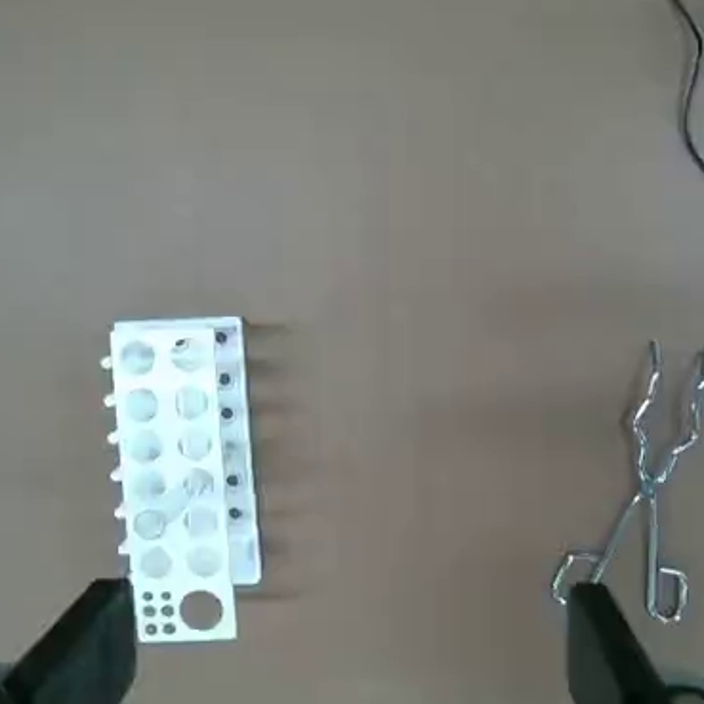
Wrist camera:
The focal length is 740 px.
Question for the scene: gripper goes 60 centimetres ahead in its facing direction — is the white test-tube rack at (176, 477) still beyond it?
No.

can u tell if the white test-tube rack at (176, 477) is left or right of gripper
Left.

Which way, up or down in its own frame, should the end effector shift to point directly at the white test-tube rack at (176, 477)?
Down.

